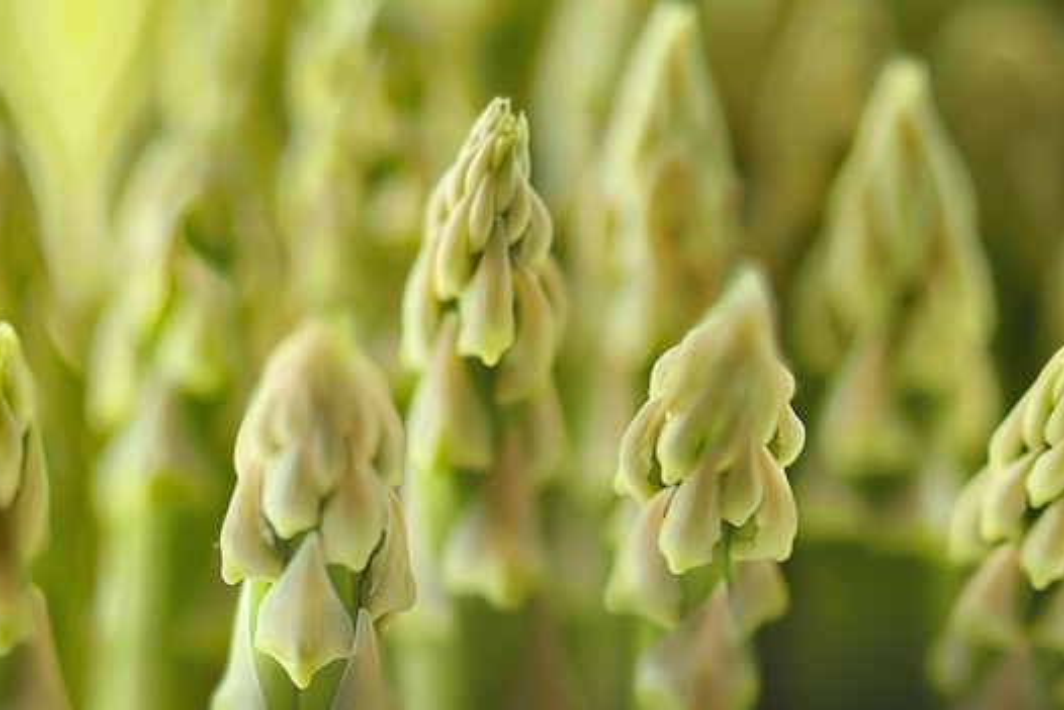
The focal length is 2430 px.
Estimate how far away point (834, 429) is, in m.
0.21
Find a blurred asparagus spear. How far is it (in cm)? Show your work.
Pixel: (895, 326)
Endpoints: (882, 541), (907, 59)
Size in pixels = √((907 − 882)² + (541 − 59)²) = 483 px
Real size ≈ 4.2 cm
Distance = focal length × real size / size in pixels = 2430 × 4.2 / 483 = 21.1 cm
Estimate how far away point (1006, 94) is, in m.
0.23
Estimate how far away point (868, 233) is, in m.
0.21
